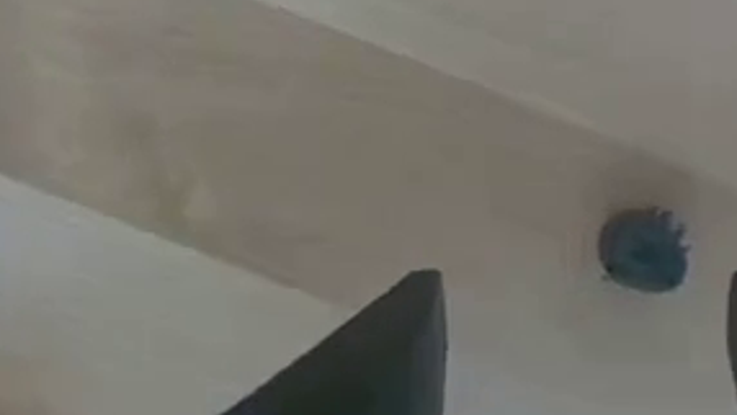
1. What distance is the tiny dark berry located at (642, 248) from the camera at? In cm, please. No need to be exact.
14 cm
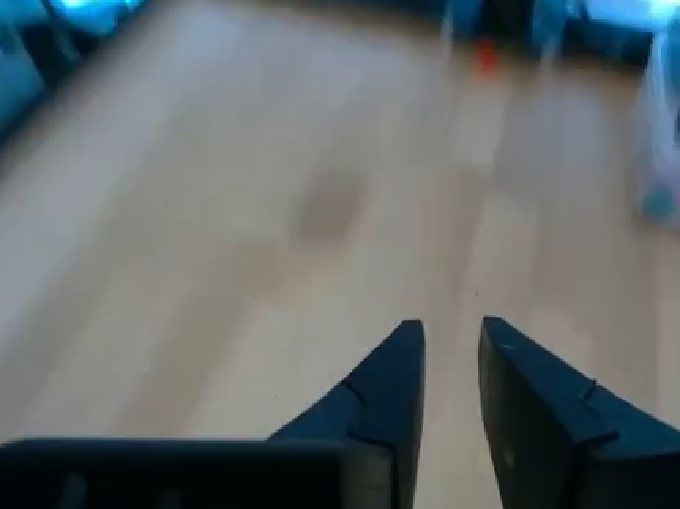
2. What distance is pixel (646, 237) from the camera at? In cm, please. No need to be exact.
37 cm
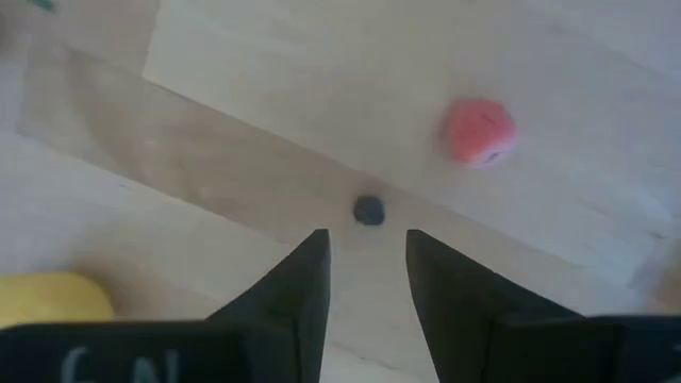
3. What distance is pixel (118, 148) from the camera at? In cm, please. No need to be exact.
17 cm
